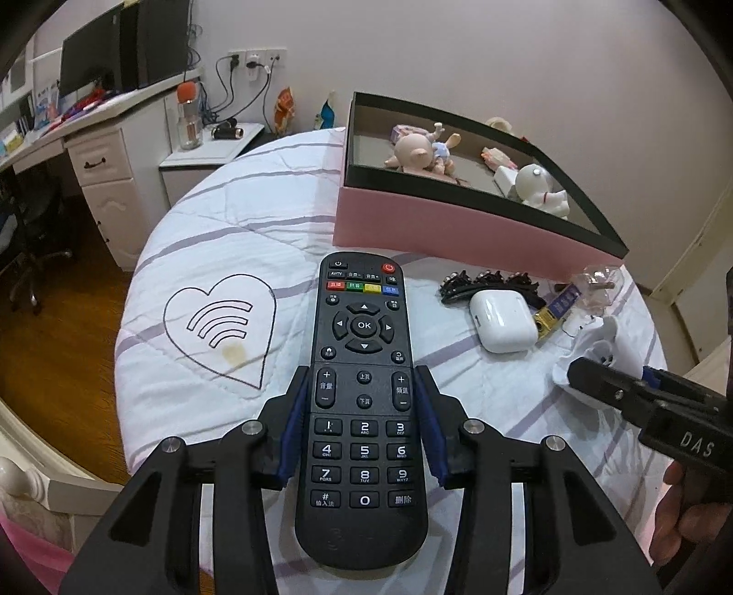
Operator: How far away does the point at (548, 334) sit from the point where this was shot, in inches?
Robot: 6.7
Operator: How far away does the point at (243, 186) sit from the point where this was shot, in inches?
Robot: 8.1
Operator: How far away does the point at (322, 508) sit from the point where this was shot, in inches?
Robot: 3.0
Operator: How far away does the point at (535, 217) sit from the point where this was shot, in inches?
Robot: 6.4
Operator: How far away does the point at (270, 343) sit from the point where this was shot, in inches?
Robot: 5.2
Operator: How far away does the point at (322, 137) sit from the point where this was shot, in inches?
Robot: 11.5
